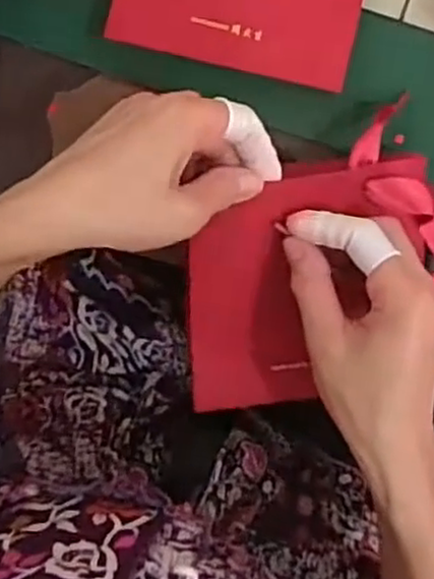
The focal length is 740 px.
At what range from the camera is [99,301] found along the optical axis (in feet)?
1.810

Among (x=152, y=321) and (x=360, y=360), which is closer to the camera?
(x=360, y=360)

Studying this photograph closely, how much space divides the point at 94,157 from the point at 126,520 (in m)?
0.184

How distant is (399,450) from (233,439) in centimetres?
17.0

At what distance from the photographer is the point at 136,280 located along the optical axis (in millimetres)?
537

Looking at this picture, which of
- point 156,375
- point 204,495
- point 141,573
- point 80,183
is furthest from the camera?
point 156,375

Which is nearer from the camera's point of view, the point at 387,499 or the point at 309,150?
the point at 387,499

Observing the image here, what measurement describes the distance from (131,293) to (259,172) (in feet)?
0.624

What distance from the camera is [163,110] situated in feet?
1.115

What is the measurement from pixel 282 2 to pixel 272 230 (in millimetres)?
134

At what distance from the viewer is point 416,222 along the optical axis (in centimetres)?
42.5

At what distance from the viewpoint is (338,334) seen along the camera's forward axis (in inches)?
15.03

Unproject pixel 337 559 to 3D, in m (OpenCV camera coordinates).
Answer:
(0.082, 0.182, 0.530)

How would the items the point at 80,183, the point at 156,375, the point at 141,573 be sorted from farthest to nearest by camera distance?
the point at 156,375
the point at 141,573
the point at 80,183

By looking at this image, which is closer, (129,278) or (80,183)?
(80,183)

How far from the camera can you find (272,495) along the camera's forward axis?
0.514 metres

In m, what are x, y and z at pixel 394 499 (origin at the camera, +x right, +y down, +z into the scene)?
(0.087, 0.102, 0.382)

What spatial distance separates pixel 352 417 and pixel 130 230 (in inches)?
5.63

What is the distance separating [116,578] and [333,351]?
148mm

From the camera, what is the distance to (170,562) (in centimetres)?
37.9

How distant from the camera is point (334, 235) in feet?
1.236

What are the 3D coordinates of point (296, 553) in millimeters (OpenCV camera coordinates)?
(52, 174, 517)

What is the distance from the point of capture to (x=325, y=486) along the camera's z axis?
53.8cm
